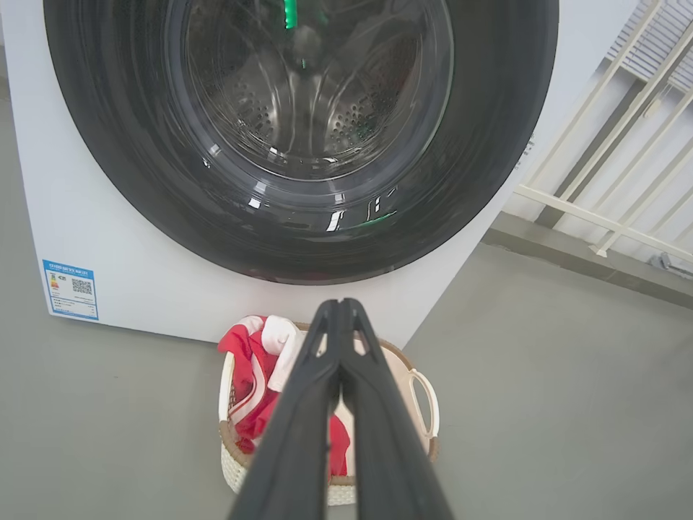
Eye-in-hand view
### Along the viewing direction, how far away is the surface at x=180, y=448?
approx. 18.8 in

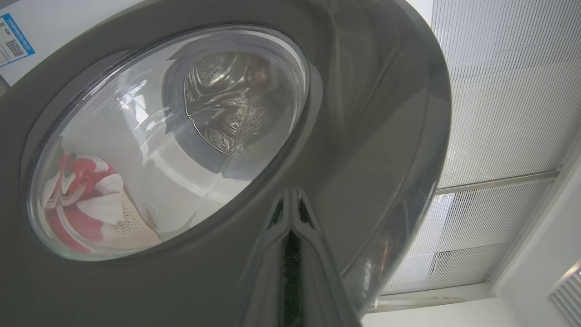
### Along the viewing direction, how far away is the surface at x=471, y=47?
approx. 42.6 in

